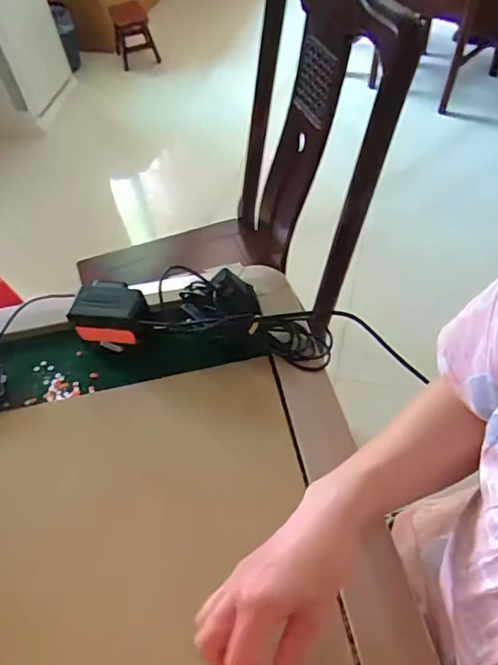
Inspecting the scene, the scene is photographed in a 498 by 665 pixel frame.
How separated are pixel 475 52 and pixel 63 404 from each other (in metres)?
2.48

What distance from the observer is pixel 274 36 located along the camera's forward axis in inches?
36.25

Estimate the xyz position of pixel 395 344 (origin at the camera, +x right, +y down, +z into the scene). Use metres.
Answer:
(0.827, 0.070, 2.805)

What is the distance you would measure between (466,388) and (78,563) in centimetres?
46.1

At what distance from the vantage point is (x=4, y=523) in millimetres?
542

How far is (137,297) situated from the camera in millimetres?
554

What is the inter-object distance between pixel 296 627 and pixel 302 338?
0.29 m

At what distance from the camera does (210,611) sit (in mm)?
341

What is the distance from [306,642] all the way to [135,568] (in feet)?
0.99

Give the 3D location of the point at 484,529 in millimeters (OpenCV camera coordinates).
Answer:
(167, 139, 351)

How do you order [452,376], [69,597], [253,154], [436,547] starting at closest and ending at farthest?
[452,376] < [436,547] < [69,597] < [253,154]

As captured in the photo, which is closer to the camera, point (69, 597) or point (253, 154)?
point (69, 597)

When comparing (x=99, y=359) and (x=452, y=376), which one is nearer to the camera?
(x=452, y=376)

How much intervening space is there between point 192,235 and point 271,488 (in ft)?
2.39

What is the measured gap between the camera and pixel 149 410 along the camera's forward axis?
0.57 m

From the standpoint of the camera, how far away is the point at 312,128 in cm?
81.8

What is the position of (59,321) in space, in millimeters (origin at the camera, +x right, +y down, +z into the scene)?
(-231, -13, 603)

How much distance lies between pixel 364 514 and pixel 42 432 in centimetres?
36.0

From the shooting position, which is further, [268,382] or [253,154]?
[253,154]

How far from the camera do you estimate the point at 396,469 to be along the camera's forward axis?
1.277ft

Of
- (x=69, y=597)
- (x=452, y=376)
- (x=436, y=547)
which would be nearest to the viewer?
(x=452, y=376)

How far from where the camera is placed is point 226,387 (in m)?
0.57

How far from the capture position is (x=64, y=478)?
1.853ft
